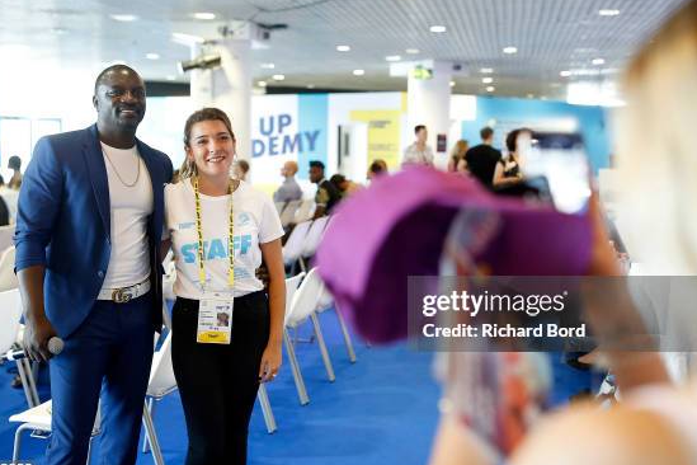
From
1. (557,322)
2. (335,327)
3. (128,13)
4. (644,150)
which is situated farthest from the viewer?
(128,13)

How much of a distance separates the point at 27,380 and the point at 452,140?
46.0 feet

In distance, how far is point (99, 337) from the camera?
2411 millimetres

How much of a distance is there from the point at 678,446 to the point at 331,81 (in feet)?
70.0

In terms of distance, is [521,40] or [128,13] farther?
[521,40]

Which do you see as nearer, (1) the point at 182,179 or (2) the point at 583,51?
(1) the point at 182,179

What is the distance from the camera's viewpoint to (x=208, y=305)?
2497 mm

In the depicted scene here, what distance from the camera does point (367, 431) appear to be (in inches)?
162

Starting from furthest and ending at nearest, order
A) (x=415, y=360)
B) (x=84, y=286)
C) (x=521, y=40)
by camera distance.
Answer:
1. (x=521, y=40)
2. (x=415, y=360)
3. (x=84, y=286)

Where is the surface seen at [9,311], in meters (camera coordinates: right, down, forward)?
(-1.59, 0.37, 3.53)

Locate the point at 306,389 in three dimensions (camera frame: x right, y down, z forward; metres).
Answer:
(-0.27, 1.01, 4.87)

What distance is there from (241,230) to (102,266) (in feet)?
1.60

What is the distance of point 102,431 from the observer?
264 centimetres

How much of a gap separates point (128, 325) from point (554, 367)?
211 centimetres

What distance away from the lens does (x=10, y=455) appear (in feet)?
11.9

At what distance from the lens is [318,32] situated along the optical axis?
11.8 metres

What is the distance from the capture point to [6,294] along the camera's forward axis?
3.49m

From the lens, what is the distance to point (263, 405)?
4.05 m

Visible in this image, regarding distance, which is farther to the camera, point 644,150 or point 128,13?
point 128,13

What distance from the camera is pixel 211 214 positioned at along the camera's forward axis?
8.46 ft

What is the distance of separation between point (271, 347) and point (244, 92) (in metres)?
8.75

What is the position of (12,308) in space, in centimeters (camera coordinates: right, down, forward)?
(-158, 35, 353)

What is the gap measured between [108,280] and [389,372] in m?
3.10
